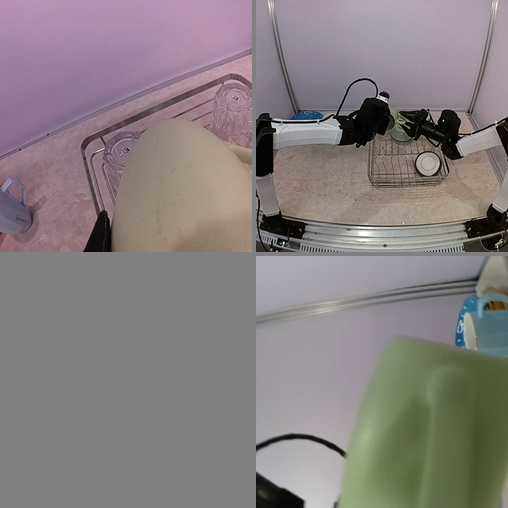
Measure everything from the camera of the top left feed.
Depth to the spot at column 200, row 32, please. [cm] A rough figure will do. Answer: The depth is 45cm.
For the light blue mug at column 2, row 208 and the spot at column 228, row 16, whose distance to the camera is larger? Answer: That's the spot at column 228, row 16.
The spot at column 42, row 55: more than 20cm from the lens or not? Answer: yes
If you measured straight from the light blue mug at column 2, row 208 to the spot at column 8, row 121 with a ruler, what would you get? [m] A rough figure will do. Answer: Just about 0.28m.
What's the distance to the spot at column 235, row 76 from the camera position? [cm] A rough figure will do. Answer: Roughly 29cm from the viewpoint.
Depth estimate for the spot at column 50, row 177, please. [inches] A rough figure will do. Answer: The depth is 15in.
